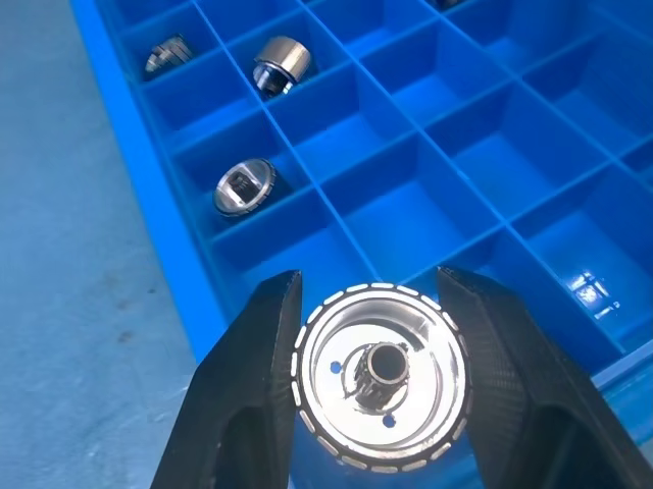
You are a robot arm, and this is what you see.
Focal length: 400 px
Does the camera see the roller at (380, 402) from a shorter distance than the spot at pixel (494, 242)?
Options: No | Yes
Answer: Yes
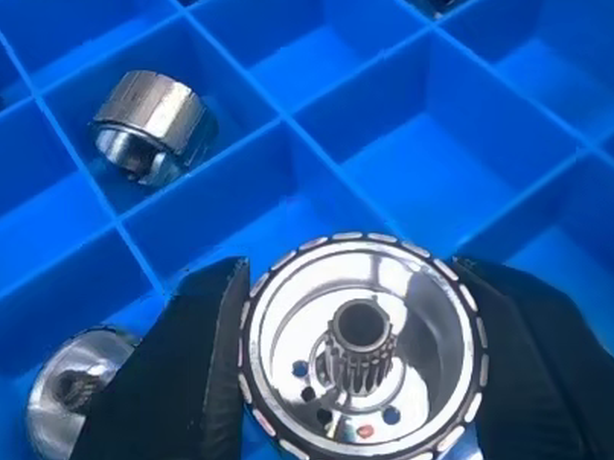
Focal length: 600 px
Does the camera see the spot at pixel (46, 215) from a shorter distance than the roller at (360, 372)?
Options: Yes | No
Answer: No
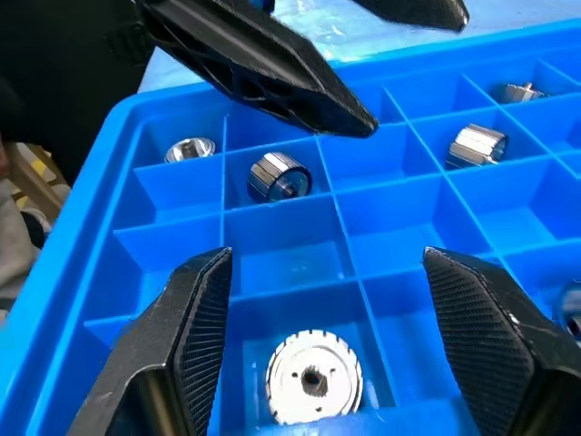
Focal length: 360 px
Does the camera see the roller at (314, 385) from a shorter distance than the spot at pixel (123, 200)?
Options: No | Yes
Answer: Yes
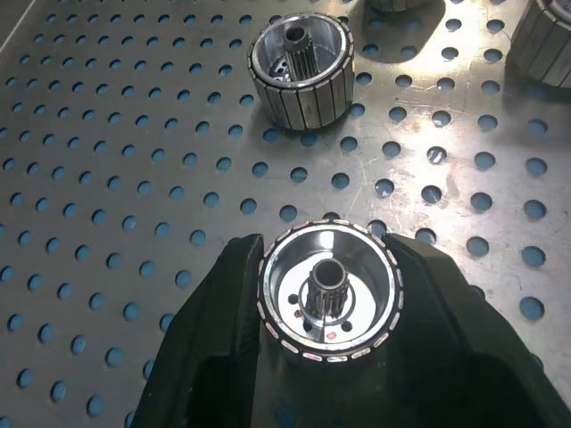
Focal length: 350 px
Does the camera see the spot at pixel (262, 70) from a shorter distance than the metal roller at (328, 293)?
Options: Yes | No
Answer: No
